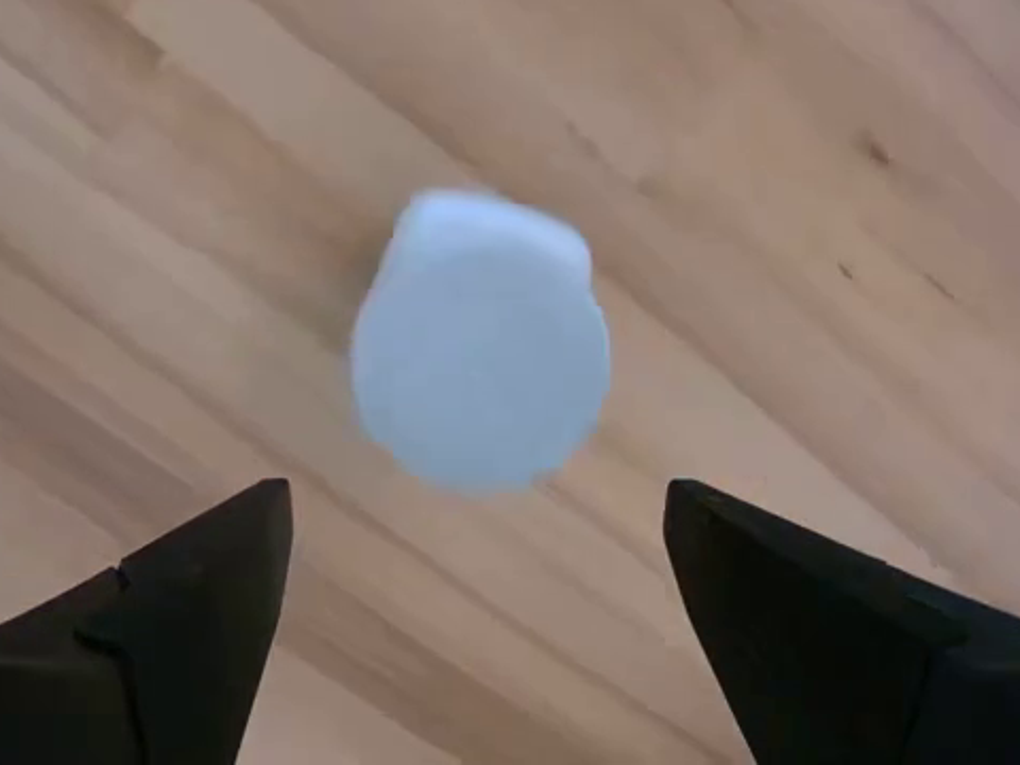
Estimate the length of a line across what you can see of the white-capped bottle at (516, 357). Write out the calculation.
Actual span ~ 4.0 cm
Edges: (361, 303), (608, 390)
Apparent span = sqrt((608 - 361)**2 + (390 - 303)**2) = 262 px
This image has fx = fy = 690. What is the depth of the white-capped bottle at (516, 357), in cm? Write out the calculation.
Distance from the camera = focal length * actual span / apparent span = 690 * 4.0 / 262 = 10.5 cm
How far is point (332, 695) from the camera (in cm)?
21.6
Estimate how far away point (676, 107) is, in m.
0.173
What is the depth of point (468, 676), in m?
0.214
